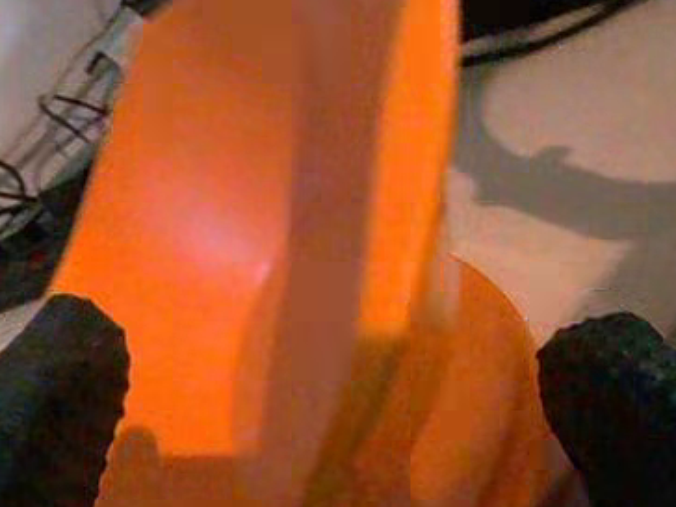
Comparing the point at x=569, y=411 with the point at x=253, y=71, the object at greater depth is the point at x=253, y=71.
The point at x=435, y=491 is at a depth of 185mm.
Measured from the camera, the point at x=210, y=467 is 207mm away.
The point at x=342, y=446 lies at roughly 85mm from the camera.
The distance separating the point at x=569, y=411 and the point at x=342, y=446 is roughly 32mm.
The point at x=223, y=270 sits 244mm from the camera.
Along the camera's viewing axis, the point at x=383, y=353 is 83mm out.
